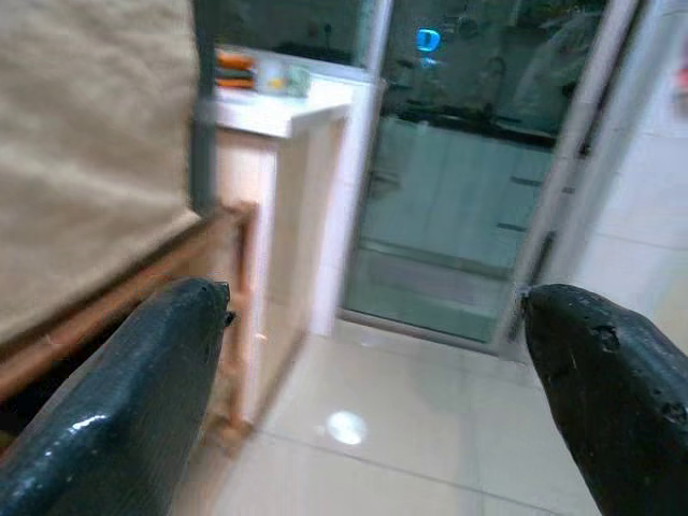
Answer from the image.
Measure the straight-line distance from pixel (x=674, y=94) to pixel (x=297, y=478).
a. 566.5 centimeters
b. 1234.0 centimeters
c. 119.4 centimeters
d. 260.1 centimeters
c
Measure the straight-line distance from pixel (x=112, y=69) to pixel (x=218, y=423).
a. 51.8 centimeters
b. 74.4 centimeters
b
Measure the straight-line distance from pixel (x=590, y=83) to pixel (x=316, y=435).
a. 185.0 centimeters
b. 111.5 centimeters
b
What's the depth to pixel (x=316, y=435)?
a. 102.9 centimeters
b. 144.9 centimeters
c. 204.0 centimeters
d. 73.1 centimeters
a
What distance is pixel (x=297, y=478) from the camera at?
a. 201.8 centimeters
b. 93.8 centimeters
b
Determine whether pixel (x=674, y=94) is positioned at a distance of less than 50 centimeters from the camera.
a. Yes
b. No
b
